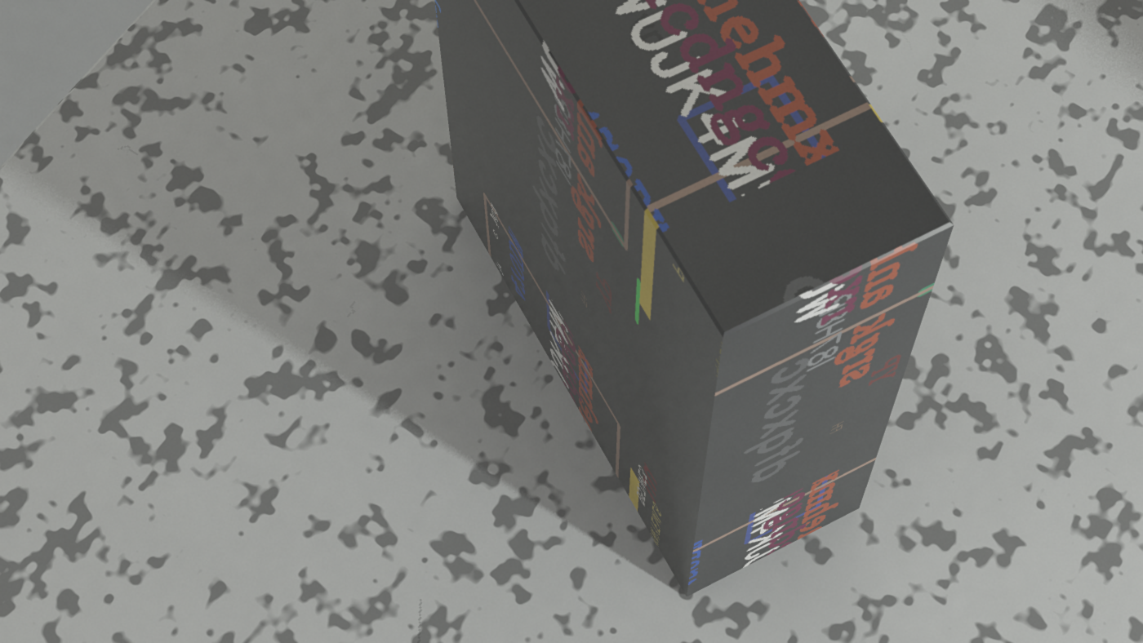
I'm trying to figure out how much farther back the point at (285, 91) is than the point at (789, 231). Any idea, in centimeters? Answer in JSON.
=> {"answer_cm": 24.4}
The box located at (698, 250) from the point at (716, 440), distance, in centimeters? Answer in JSON.
=> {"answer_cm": 7.0}
Give me the depth of the point at (833, 188). Answer in centimeters. Answer in JSON.
=> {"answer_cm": 50.9}
Which of the point at (716, 440) or the point at (20, 242) is the shorter distance from the camera? Answer in JSON.
=> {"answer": "point at (716, 440)"}
camera to the box located at (698, 250) distance pls
Answer in centimeters. Answer in JSON.
=> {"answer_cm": 50.2}
How far is it from the point at (789, 231) over to the point at (20, 242), in centimeters? Answer in JSON.
=> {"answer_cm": 32.5}
